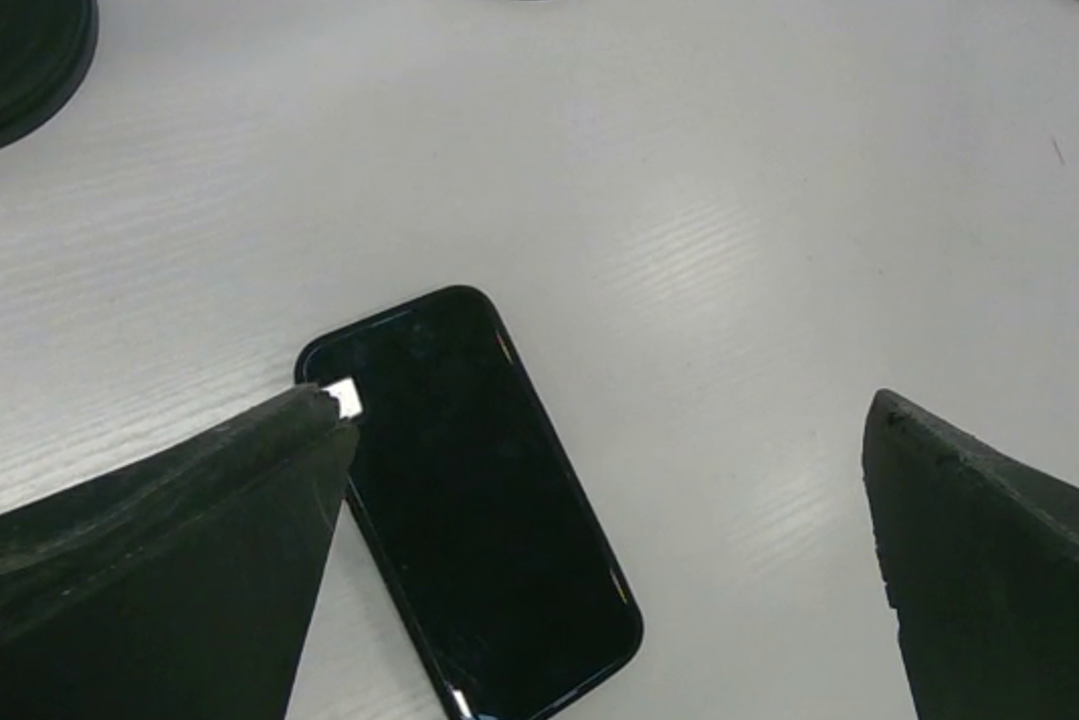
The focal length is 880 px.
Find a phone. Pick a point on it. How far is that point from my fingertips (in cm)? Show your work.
Where the fingertips would meet: pixel (600, 403), depth: about 14.9 cm
Phone: pixel (500, 569), depth: about 30.7 cm
Forward = object depth - fingertip depth = 30.7 - 14.9 = 15.8 cm
Right of the fingertips: about -4.0 cm
Down from the fingertips: about 7.6 cm
Total distance = sqrt(forward^2 + right^2 + down^2) = sqrt(15.8^2 + (-4.0)^2 + 7.6^2) = 18.0 cm
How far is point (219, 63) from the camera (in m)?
0.325
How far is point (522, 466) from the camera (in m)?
0.320
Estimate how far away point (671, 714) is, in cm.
32.8
